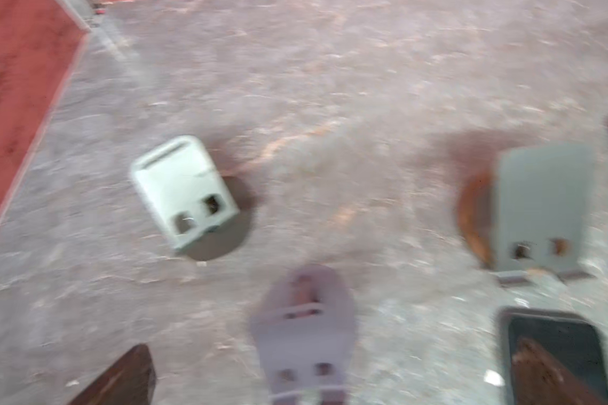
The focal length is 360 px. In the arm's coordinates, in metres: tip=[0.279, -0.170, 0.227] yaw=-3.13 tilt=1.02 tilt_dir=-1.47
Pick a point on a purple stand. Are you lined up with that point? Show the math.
Purple stand: pixel (307, 338)
Spot straight below the gripper: (369, 384)
Error right in the image ≈ -0.036 m
Error up in the image ≈ 0.023 m
Image right, in the arm's axes = (cos(yaw), sin(yaw)) = (cos(-3.13), sin(-3.13)) = (-1.000, -0.012)
Image up, in the arm's axes = (-sin(yaw), cos(yaw)) = (0.012, -1.000)
Move = error right * image right + error up * image up = -0.036 * (-1.000, -0.012) + 0.023 * (0.012, -1.000) = (0.036, -0.023) m
Goal = tip + move = (0.279, -0.170) + (0.036, -0.023) = (0.315, -0.193) m
Distance to move = sqrt(0.036^2 + (-0.023)^2) = 0.043 m
Lined up (within 0.02 m)? 0.043 >= 0.02, so no
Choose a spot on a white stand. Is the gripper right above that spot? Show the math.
White stand: pixel (184, 193)
Spot straight below the gripper: (369, 384)
Error right in the image ≈ -0.146 m
Error up in the image ≈ 0.132 m
Image right, in the arm's axes = (cos(yaw), sin(yaw)) = (cos(-3.13), sin(-3.13)) = (-1.000, -0.012)
Image up, in the arm's axes = (-sin(yaw), cos(yaw)) = (0.012, -1.000)
Move = error right * image right + error up * image up = -0.146 * (-1.000, -0.012) + 0.132 * (0.012, -1.000) = (0.148, -0.130) m
Goal = tip + move = (0.279, -0.170) + (0.148, -0.130) = (0.427, -0.300) m
Distance to move = sqrt(0.148^2 + (-0.130)^2) = 0.197 m
Lined up (within 0.02 m)? 0.197 >= 0.02, so no
